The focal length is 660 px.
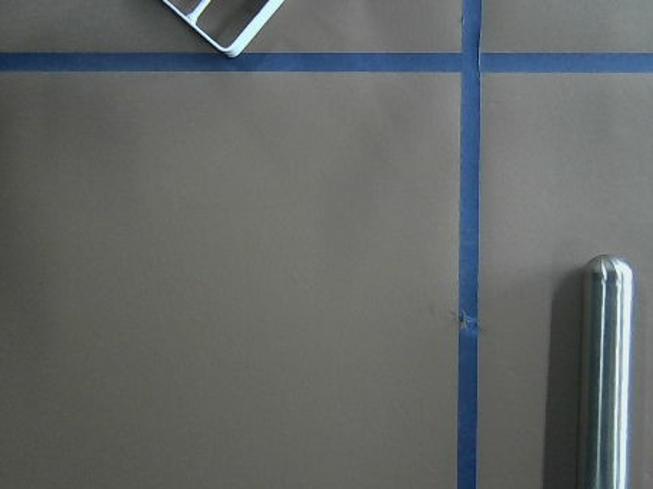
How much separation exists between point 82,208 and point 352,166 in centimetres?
14.1

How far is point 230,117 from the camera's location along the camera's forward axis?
344 millimetres

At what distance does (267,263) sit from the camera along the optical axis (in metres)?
0.35

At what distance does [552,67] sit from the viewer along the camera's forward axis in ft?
1.08

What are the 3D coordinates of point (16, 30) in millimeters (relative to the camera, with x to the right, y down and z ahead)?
(-160, -111, 350)

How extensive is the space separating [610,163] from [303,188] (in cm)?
15.7

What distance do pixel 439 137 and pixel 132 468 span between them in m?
0.23

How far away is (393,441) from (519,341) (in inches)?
3.26

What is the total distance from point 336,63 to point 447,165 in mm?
77

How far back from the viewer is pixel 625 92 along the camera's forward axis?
0.33m

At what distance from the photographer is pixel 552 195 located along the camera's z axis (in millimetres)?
332

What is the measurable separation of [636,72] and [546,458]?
203mm

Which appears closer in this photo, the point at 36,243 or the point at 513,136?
the point at 513,136

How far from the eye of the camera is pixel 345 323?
34.4cm

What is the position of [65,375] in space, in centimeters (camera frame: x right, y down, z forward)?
(-13.5, 6.8, 35.8)

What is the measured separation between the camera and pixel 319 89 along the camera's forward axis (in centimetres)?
33.9

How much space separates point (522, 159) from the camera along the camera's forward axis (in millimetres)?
332

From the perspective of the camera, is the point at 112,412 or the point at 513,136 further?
the point at 112,412

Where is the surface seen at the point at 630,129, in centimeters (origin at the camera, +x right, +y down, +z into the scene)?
(15.5, -5.8, 32.7)

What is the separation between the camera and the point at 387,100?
33.7cm
